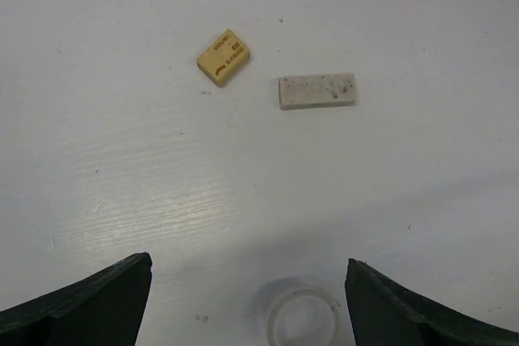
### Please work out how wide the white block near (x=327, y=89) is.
0.022 metres.

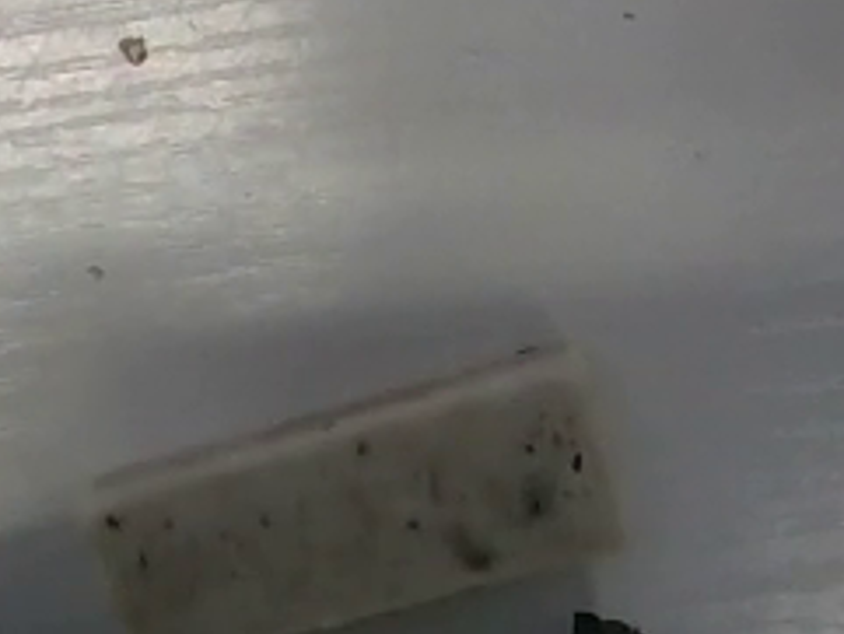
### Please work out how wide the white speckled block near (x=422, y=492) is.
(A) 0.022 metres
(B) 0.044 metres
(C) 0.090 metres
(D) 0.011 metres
(A)

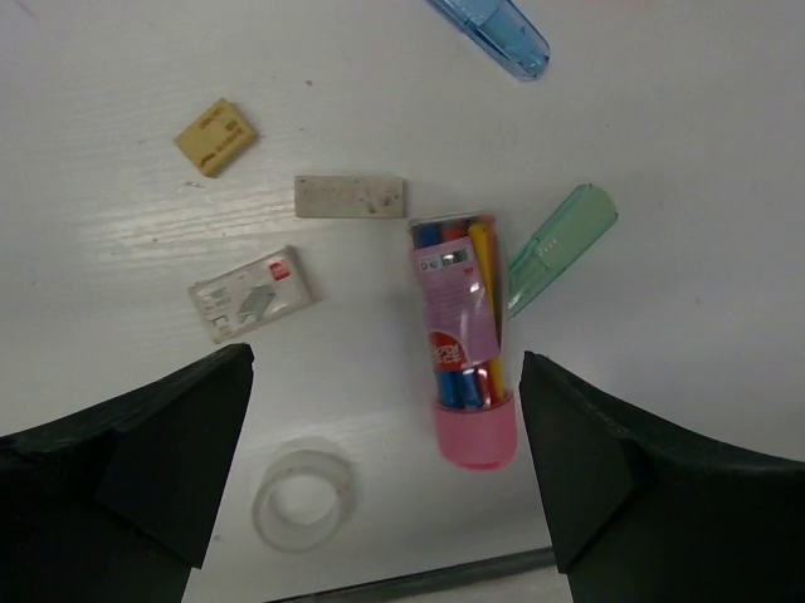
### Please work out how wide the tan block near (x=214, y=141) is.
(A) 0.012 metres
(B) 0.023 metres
(B)

